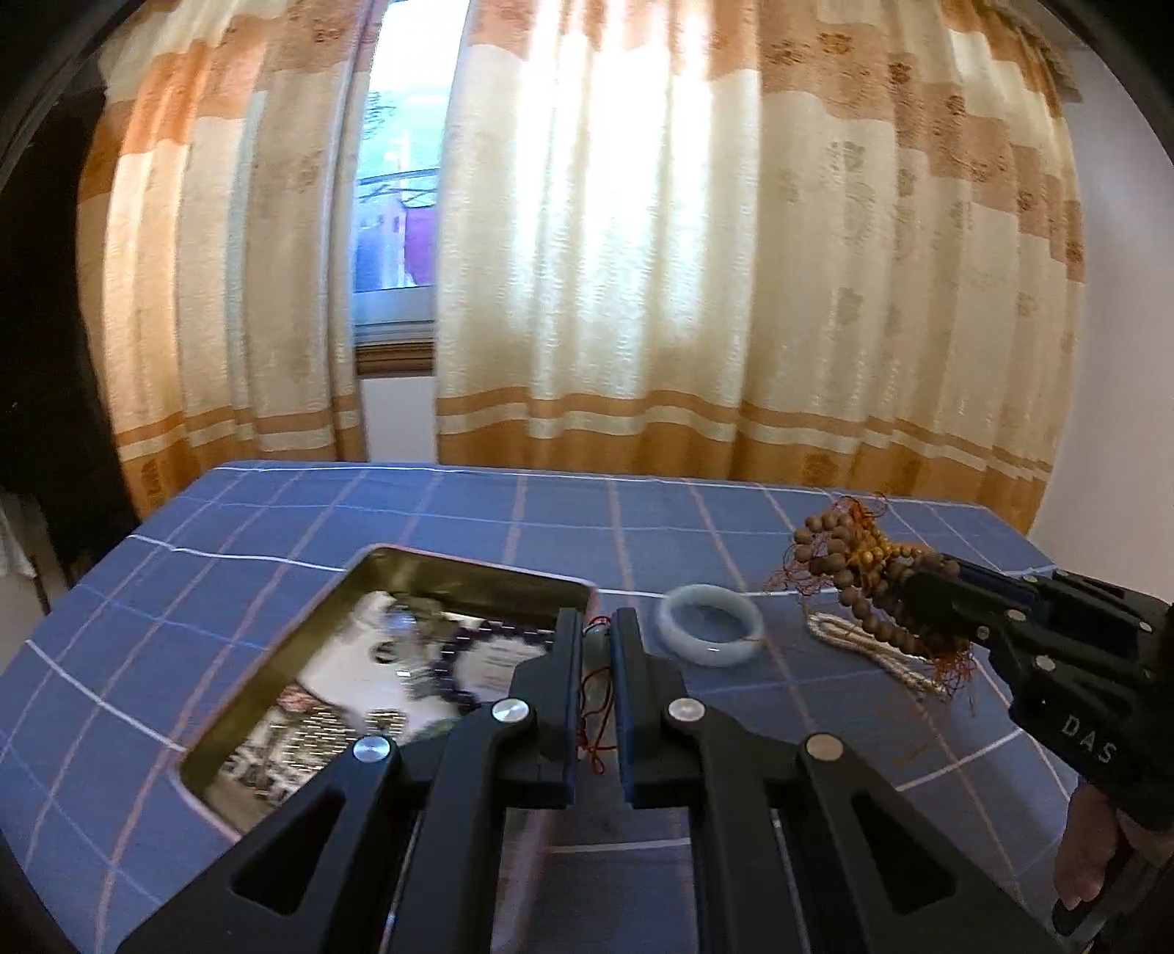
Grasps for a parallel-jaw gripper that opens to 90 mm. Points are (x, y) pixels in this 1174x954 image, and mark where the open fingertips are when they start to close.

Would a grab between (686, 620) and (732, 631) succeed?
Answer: No

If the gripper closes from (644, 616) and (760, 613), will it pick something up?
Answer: Yes

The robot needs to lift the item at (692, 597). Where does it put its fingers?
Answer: [[645, 607], [773, 644]]

